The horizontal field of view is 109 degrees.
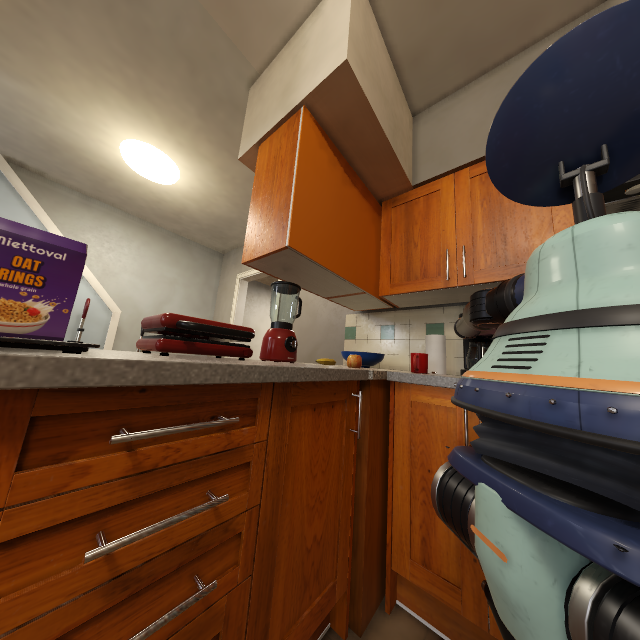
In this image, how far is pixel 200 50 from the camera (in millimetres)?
1234

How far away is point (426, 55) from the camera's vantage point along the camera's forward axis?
1182 millimetres

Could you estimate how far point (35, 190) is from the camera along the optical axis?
2249 mm

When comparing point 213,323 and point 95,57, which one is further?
point 95,57

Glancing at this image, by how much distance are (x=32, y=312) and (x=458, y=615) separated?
1604mm

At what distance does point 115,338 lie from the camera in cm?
265.0

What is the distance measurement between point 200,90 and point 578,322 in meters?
2.134

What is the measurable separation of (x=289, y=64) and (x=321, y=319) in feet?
5.312

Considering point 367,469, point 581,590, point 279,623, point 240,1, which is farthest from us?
point 240,1

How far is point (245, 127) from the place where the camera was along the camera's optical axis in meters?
1.318

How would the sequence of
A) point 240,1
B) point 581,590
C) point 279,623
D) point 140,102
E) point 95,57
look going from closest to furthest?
point 581,590 < point 279,623 < point 240,1 < point 95,57 < point 140,102

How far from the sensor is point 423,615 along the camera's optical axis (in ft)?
2.786

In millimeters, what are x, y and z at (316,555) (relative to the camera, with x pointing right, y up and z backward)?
(-11, -725, -696)

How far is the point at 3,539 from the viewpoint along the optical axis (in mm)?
272

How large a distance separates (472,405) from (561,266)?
275 mm

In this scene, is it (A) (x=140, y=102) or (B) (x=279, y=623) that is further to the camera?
(A) (x=140, y=102)

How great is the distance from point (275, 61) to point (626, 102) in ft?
5.056

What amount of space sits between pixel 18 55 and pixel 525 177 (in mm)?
2659

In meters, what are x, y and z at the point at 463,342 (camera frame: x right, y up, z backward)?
(0.793, -0.124, -1.250)

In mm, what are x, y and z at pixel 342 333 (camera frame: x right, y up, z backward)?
(193, -116, -1945)

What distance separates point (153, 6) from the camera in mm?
1088

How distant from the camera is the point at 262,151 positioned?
1.168 meters

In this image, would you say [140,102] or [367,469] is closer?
[367,469]
